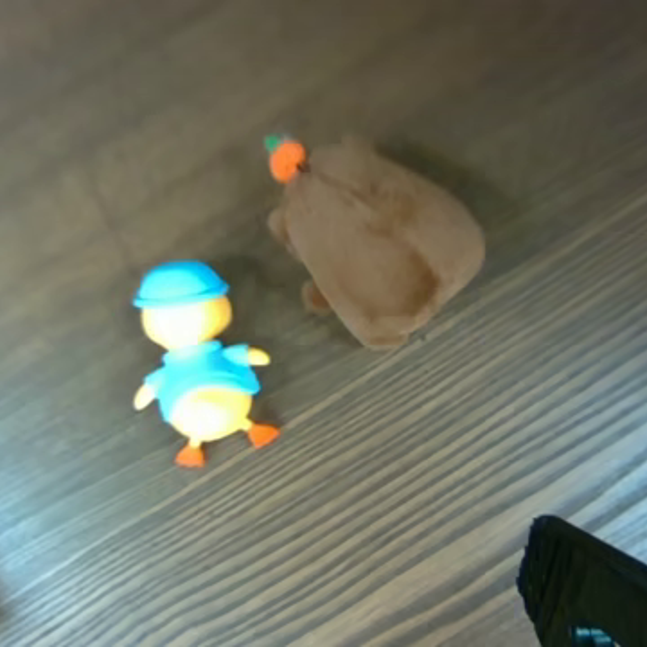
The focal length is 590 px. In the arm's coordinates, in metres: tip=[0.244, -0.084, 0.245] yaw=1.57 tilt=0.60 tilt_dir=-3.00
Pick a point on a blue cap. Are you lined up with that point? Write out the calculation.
Blue cap: at (180, 284)
Going straight down, the gripper lands at: (290, 450)
Gap right in the image ≈ -0.059 m
Gap up in the image ≈ 0.091 m
Image right, in the arm's axes = (cos(yaw), sin(yaw)) = (cos(1.57), sin(1.57)) = (0.001, 1.000)
Image up, in the arm's axes = (-sin(yaw), cos(yaw)) = (-1.000, 0.001)
Move = gap right * image right + gap up * image up = -0.059 * (0.001, 1.000) + 0.091 * (-1.000, 0.001) = (-0.091, -0.059) m
Target = tip + move = (0.244, -0.084) + (-0.091, -0.059) = (0.153, -0.143) m
Length of the move = sqrt((-0.091)^2 + (-0.059)^2) = 0.108 m
Lined up (within 0.02 m)? 0.108 >= 0.02, so no
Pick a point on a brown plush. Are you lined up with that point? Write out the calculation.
Brown plush: at (381, 232)
Going straight down, the gripper lands at: (290, 450)
Gap right in the image ≈ 0.045 m
Gap up in the image ≈ 0.106 m
Image right, in the arm's axes = (cos(yaw), sin(yaw)) = (cos(1.57), sin(1.57)) = (0.001, 1.000)
Image up, in the arm's axes = (-sin(yaw), cos(yaw)) = (-1.000, 0.001)
Move = gap right * image right + gap up * image up = 0.045 * (0.001, 1.000) + 0.106 * (-1.000, 0.001) = (-0.106, 0.045) m
Target = tip + move = (0.244, -0.084) + (-0.106, 0.045) = (0.138, -0.039) m
Length of the move = sqrt((-0.106)^2 + 0.045^2) = 0.115 m
Lined up (within 0.02 m)? 0.115 >= 0.02, so no
